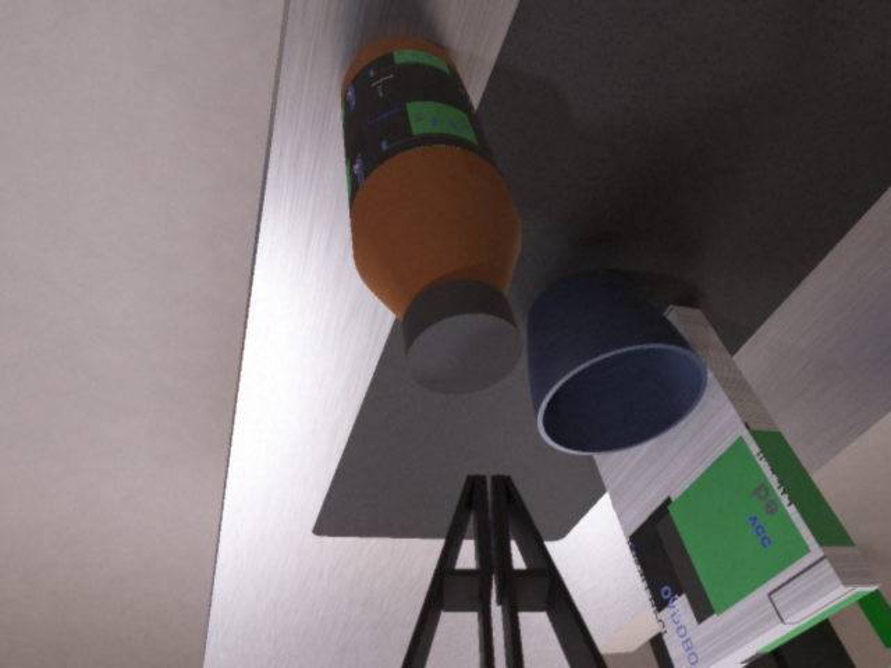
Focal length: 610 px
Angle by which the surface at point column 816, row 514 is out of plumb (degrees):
0
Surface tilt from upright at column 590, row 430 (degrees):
6
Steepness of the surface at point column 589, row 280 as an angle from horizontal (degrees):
75
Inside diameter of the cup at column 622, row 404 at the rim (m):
0.085
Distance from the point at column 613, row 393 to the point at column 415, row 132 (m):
0.236
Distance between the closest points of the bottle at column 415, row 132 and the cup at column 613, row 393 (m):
0.099
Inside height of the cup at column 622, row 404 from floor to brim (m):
0.063
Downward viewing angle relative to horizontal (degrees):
44
